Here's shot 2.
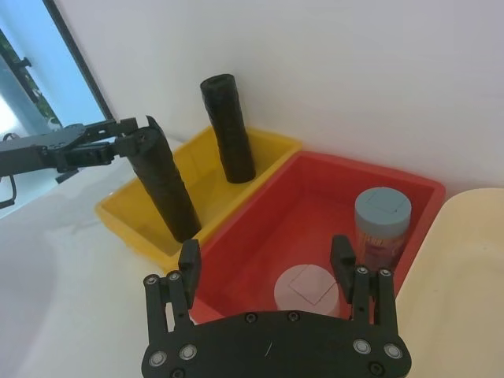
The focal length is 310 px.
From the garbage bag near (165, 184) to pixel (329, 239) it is 8 inches.
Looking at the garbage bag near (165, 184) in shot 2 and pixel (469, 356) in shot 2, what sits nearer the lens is pixel (469, 356) in shot 2.
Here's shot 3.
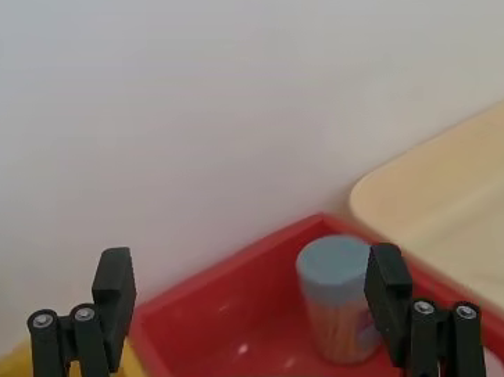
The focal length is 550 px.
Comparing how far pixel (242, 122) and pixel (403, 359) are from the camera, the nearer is pixel (403, 359).
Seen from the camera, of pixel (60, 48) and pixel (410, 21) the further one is pixel (410, 21).
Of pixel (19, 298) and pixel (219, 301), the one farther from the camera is pixel (219, 301).
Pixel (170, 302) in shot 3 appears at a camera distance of 15 inches.
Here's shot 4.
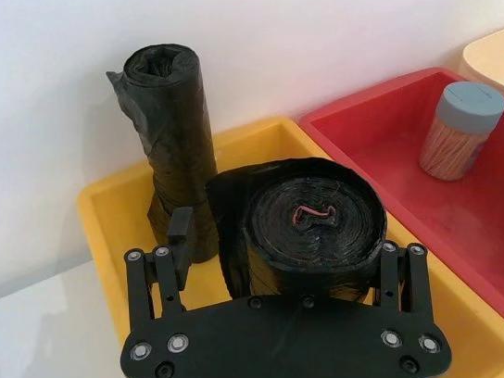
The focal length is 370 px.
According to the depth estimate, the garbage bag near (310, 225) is 5 inches from the camera.
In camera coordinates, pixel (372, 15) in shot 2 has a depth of 11 inches.
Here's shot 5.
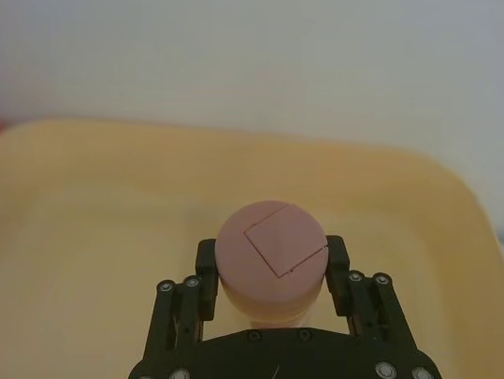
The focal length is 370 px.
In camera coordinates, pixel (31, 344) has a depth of 10 inches.
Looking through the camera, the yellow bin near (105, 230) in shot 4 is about 10 inches away.
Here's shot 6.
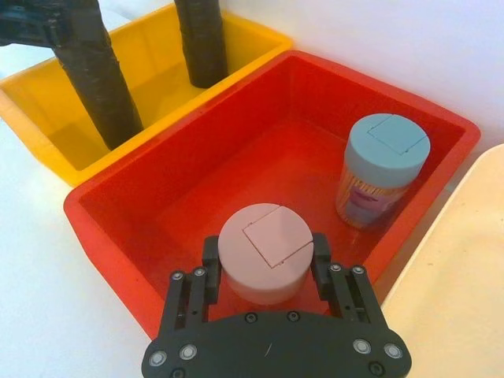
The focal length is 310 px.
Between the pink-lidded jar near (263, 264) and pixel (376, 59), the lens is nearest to the pink-lidded jar near (263, 264).
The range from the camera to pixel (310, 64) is 11 inches.
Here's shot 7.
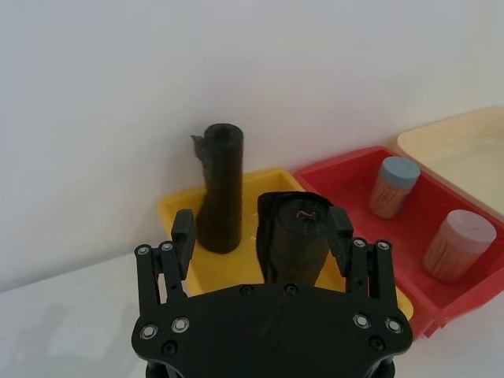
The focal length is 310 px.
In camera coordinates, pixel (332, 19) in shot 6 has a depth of 11 inches.
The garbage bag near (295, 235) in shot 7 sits 8 inches from the camera.
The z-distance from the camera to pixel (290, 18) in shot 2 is 13 inches.
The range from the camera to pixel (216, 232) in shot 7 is 15 inches.
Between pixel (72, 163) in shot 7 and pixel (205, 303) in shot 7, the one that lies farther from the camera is pixel (72, 163) in shot 7.
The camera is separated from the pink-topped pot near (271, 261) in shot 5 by 6 inches.
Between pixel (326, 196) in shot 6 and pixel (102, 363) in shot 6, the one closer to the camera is pixel (102, 363) in shot 6.
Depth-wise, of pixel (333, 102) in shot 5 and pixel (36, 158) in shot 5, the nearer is pixel (333, 102) in shot 5.
